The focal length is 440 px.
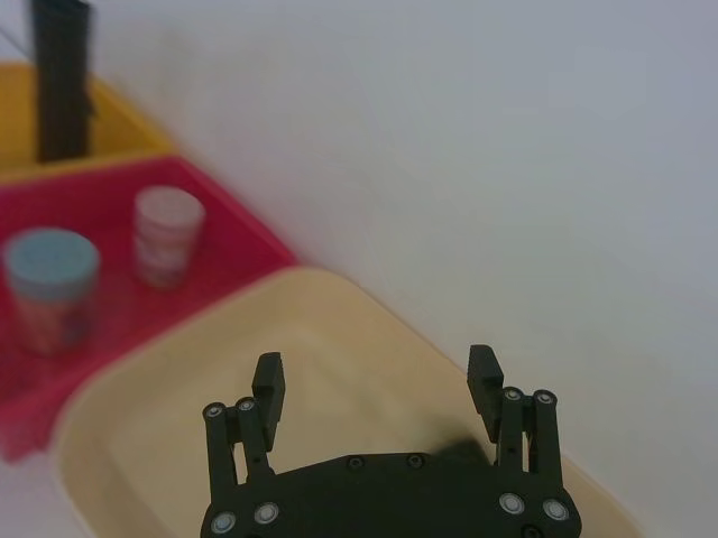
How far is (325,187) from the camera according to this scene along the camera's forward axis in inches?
14.88

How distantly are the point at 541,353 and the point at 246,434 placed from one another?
0.248m

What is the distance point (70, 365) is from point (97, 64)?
1.228 ft

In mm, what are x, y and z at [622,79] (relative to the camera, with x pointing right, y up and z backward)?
(139, 101, -232)

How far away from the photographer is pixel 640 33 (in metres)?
0.219

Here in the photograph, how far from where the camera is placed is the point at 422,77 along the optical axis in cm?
29.6

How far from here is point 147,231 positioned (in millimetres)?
345

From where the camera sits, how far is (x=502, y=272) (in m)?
0.315

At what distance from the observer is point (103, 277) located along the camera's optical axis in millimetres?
368

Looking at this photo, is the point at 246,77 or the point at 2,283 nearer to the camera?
the point at 2,283

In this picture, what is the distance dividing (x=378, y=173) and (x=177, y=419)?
0.773 ft

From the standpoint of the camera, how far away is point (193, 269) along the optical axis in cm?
40.4

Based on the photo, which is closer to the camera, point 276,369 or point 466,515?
point 466,515

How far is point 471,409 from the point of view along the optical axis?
35.1 centimetres

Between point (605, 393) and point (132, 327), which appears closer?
point (605, 393)

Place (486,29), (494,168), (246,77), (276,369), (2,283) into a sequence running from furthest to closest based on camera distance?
(246,77) > (2,283) > (494,168) > (486,29) > (276,369)

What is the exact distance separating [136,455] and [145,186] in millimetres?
244

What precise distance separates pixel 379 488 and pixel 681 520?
1.055 feet

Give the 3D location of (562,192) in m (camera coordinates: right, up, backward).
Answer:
(0.125, 0.048, -0.271)

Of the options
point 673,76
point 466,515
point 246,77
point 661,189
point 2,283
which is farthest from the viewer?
point 246,77

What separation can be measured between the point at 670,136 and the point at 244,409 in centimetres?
24.7

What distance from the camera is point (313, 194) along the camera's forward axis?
1.276 ft

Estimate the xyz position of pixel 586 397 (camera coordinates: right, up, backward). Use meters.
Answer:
(0.161, -0.092, -0.313)
